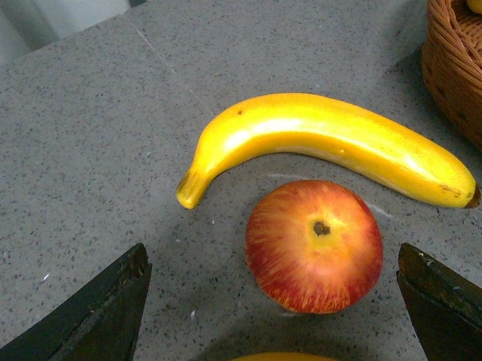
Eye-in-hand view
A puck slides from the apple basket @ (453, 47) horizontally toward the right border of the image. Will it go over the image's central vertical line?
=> no
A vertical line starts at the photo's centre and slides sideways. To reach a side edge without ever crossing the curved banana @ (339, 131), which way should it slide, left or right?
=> left
